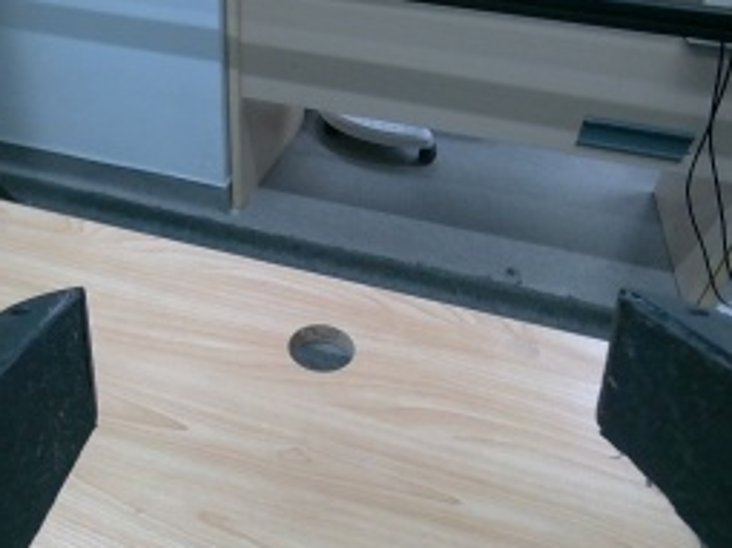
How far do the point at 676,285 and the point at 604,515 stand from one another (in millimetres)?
1347

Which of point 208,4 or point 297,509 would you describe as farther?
point 208,4

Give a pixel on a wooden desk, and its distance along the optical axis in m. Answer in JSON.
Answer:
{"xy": [492, 53], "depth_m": 1.302}

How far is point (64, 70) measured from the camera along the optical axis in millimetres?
1505

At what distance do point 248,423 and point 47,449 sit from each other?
336 mm

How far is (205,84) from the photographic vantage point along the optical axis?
4.758 feet

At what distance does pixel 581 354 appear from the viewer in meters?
0.496

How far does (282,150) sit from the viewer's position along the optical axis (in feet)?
6.247

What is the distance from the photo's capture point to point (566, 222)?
176.5 cm

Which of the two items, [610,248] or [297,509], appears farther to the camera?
[610,248]

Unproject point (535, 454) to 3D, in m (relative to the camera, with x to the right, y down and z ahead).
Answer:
(0.107, 0.116, 0.415)

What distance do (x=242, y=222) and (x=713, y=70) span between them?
3.480 ft

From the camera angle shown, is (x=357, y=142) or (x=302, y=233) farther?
(x=357, y=142)

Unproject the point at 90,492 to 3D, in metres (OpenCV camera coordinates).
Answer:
(-0.162, 0.128, 0.349)

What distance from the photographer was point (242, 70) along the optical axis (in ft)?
4.704

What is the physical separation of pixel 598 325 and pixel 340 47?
830 millimetres

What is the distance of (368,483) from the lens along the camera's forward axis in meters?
0.381

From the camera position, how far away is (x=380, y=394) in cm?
43.8
